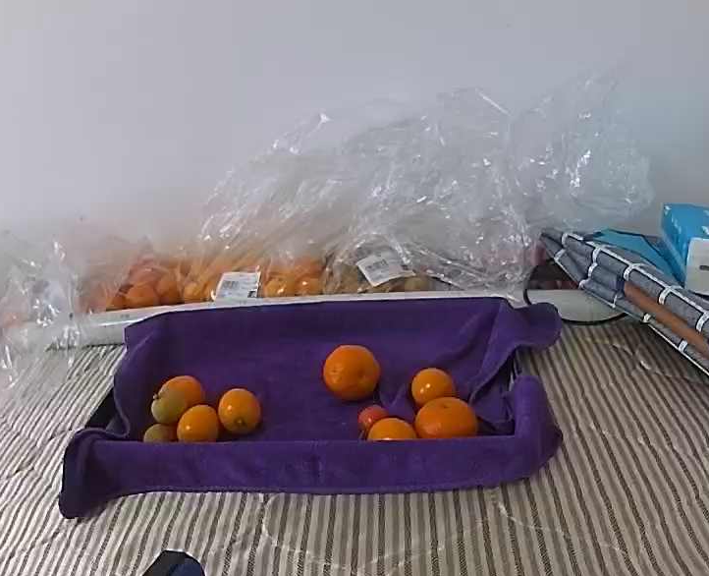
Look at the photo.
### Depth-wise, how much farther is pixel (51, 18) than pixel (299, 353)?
Around 3 inches.

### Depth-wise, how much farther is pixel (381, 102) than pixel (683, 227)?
Around 5 inches.

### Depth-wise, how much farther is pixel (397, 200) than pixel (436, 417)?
Around 10 inches.

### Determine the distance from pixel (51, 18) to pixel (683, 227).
Around 30 inches.

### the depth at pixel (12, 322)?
Around 22 inches.

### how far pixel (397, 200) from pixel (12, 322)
Around 17 inches.

